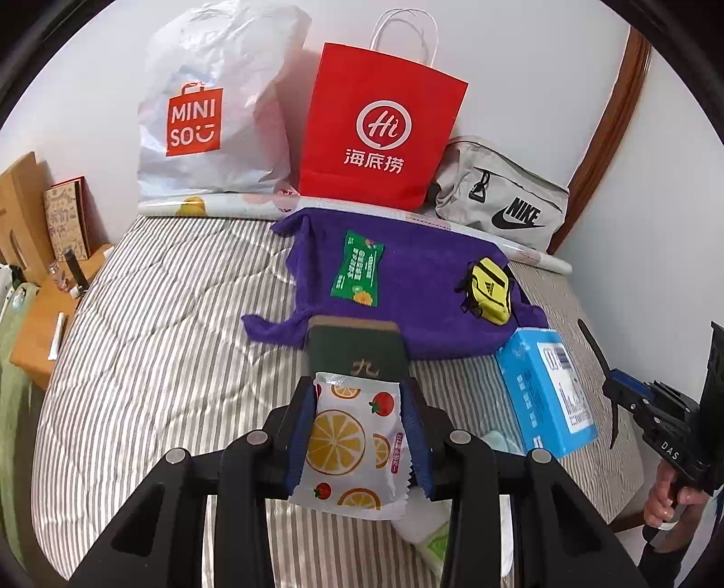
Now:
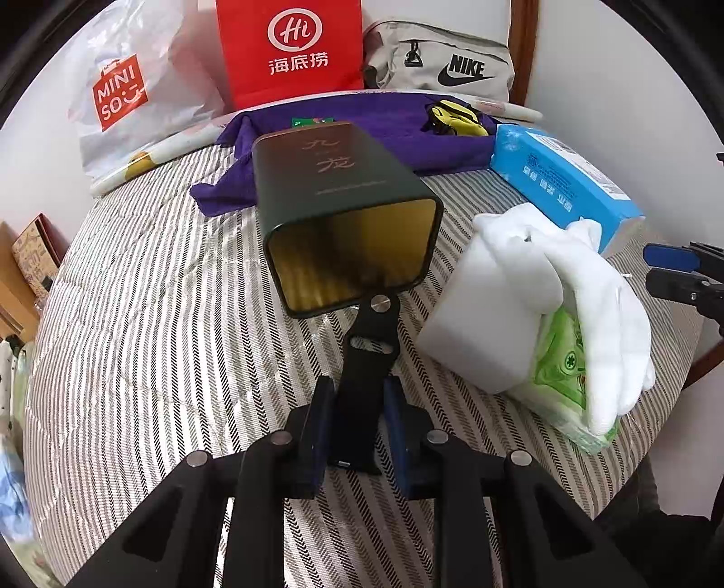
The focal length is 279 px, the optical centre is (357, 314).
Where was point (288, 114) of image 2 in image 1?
[344, 223]
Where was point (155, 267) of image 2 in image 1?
[198, 372]
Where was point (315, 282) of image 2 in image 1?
hidden
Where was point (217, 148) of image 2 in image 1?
[270, 232]
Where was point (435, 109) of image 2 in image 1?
[474, 271]
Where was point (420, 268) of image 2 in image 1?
hidden
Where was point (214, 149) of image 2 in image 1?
[267, 231]
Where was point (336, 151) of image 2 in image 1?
hidden
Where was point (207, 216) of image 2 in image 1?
[250, 338]
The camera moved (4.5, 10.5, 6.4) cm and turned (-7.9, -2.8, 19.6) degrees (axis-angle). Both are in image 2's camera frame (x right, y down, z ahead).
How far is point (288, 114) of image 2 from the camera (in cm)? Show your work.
Same point in image 1: (344, 223)
Lens distortion: too large to triangulate
Estimated depth ≈ 29.9 cm
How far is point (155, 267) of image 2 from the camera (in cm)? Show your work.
Same point in image 1: (198, 372)
Lens distortion: too large to triangulate
Estimated depth ≈ 17.6 cm
